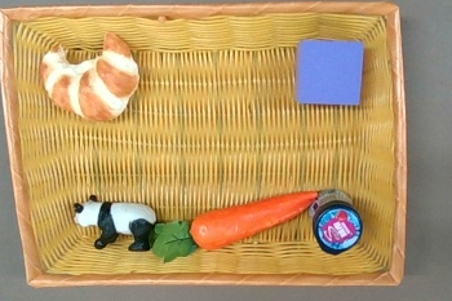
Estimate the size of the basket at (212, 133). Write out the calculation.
True size ≈ 39.7 cm
Opposite edges: (9, 149), (404, 142)
Size in the image = √((404 - 9)² + (149 - 142)²) = 395 px
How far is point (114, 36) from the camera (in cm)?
51.1
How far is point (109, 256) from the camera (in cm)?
54.9
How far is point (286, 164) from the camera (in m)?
0.56
